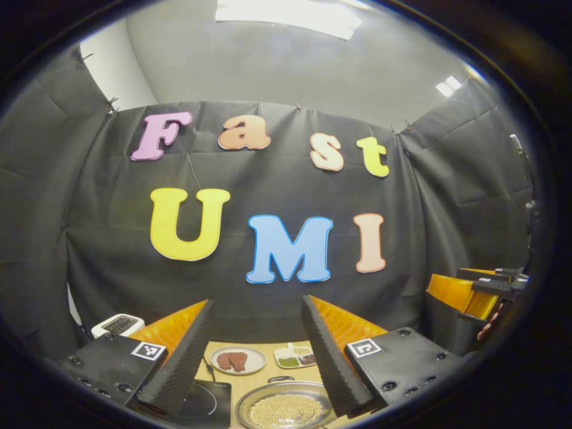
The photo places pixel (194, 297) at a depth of 0.66 m.
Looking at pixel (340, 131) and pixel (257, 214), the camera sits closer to pixel (257, 214).
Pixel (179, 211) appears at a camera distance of 0.74 m.
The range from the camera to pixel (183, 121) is 0.82 m.
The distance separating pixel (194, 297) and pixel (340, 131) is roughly 1.24 m.
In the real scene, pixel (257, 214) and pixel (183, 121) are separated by 0.72 m, point to point.
